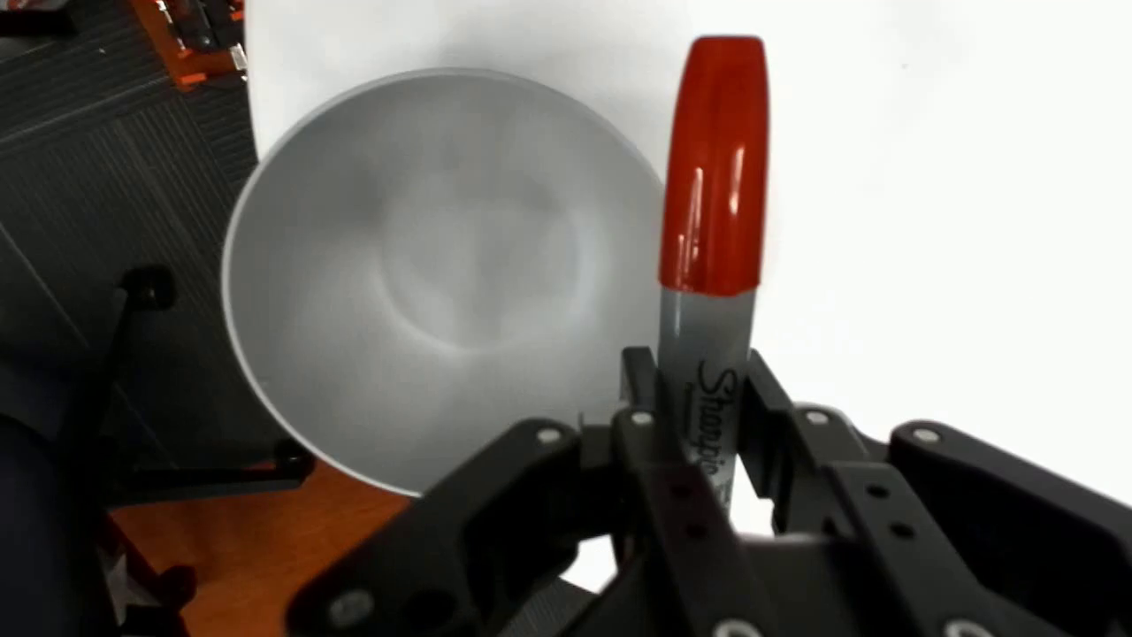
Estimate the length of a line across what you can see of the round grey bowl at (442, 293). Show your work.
True size ≈ 16.5 cm
Opposite edges: (238, 359), (652, 170)
Size in pixels = sqrt((652 - 238)^2 + (359 - 170)^2) = 455 px
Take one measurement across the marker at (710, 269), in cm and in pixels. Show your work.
True size ≈ 2.1 cm
Opposite edges: (660, 265), (758, 274)
Size in pixels = sqrt((758 - 660)^2 + (274 - 265)^2) = 98 px
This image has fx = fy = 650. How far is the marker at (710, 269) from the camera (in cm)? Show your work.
Depth = focal length * true size / size in pixels = 650 * 2.1 / 98 = 13.9 cm
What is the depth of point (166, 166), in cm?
97.9
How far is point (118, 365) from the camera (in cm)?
101.9
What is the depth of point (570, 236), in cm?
29.2
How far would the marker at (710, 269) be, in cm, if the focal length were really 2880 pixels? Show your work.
Depth = focal length * true size / size in pixels = 2880 * 2.1 / 98 = 61.7 cm
